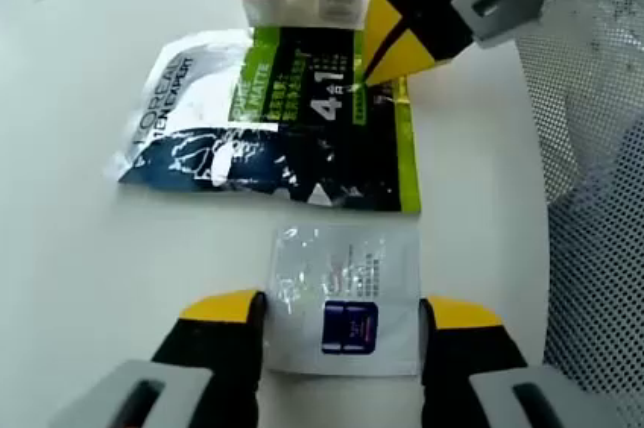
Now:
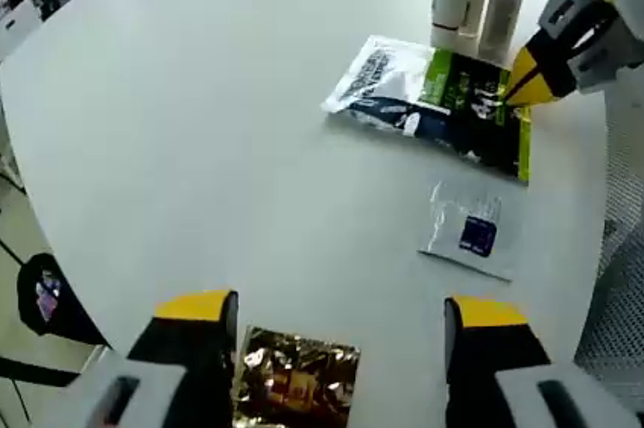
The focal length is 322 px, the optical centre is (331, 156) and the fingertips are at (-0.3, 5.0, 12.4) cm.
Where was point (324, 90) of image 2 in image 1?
[110, 142]
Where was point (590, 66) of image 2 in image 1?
[492, 2]
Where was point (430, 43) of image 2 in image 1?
[248, 22]
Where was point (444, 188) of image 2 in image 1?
[286, 261]
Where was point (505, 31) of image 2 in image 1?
out of view
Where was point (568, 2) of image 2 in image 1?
out of view
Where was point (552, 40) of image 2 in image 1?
out of view
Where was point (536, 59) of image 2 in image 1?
[400, 9]
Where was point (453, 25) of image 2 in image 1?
out of view
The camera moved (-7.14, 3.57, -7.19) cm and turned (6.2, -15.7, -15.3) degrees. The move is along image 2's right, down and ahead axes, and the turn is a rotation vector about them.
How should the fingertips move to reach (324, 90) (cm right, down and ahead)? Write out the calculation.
Same point in image 1: (110, 142)
Lens distortion: too large to triangulate
Depth ~ 26.2 cm
Right of the camera = (x - centre x) * depth / focal length = (324 - 331) * 26.2 / 322 = -0.6 cm
Down from the camera = (y - centre y) * depth / focal length = (90 - 156) * 26.2 / 322 = -5.4 cm
Offset = (right, down, depth) - fingertips = (-0.6, -5.4, 26.2) - (-0.3, 5.0, 12.4) = (-0.3, -10.4, 13.8) cm
Between the fingers? no
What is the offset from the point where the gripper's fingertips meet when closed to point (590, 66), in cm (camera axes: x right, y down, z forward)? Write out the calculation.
Same point in image 1: (492, 2)
Lens distortion: too large to triangulate
Depth ~ 15.7 cm
Right of the camera ~ 17.4 cm
Down from the camera ~ -6.1 cm
Offset = (right, down, depth) - fingertips = (17.4, -6.1, 15.7) - (-0.3, 5.0, 12.4) = (17.7, -11.1, 3.3) cm
Between the fingers? no
